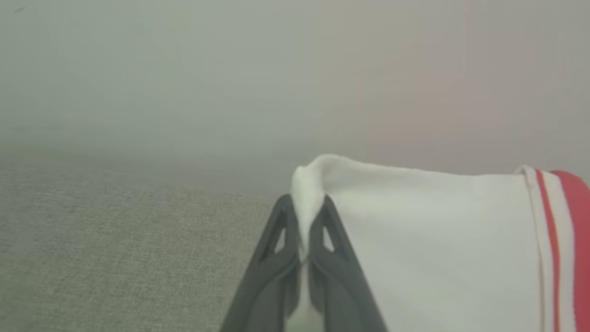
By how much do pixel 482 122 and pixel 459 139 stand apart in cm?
2.7

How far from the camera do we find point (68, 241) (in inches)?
8.11

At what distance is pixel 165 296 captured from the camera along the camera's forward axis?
0.615ft

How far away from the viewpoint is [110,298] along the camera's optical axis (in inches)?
7.13

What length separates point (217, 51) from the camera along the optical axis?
34.5 cm

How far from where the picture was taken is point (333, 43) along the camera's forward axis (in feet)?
1.079

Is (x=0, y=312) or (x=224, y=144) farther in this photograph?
(x=224, y=144)

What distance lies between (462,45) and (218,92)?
23.2 cm

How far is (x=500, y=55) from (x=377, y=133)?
132 millimetres

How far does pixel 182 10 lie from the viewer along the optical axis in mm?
328

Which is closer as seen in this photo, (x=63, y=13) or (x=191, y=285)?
(x=191, y=285)

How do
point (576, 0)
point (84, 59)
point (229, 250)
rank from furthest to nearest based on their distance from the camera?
point (84, 59), point (576, 0), point (229, 250)

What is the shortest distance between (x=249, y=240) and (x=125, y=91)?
23.8 cm

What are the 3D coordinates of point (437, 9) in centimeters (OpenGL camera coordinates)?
(11.9, 13.2, -30.3)

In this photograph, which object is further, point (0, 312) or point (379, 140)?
point (379, 140)

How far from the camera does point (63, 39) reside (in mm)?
355

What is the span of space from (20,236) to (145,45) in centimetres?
21.1

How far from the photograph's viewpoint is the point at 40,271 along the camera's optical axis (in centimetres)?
18.7

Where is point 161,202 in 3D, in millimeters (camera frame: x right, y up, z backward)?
(-90, -25, -249)

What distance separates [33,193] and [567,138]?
0.460 metres

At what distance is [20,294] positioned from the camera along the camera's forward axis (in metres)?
0.175

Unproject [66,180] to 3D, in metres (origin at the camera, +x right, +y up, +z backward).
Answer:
(-0.154, -0.010, -0.250)

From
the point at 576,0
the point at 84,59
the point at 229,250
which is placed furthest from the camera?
the point at 84,59
